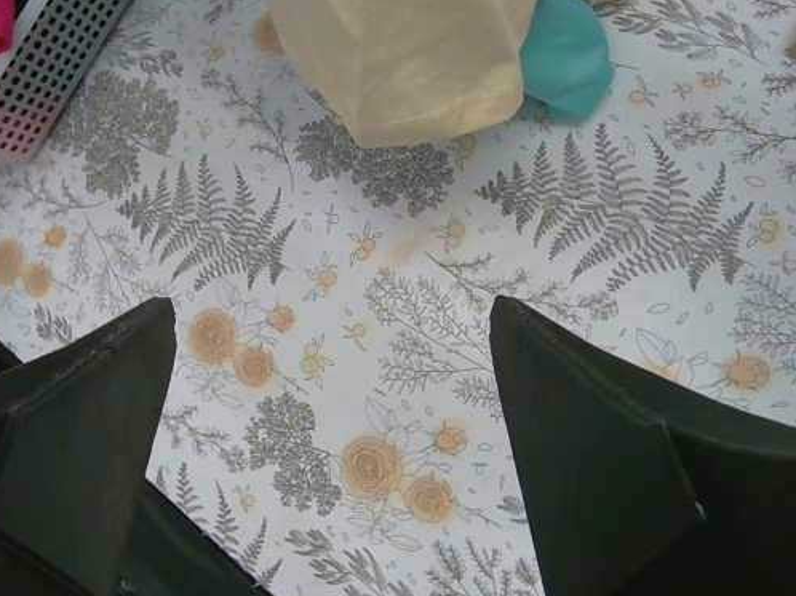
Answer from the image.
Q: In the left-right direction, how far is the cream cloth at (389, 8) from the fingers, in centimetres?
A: Best guess: 1.8 cm to the right.
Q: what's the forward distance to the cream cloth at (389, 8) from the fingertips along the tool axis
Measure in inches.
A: About 4.2 in, forward only.
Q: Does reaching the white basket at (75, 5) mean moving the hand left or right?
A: Easy: left.
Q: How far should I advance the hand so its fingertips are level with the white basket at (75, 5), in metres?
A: Looks like 0.358 m.
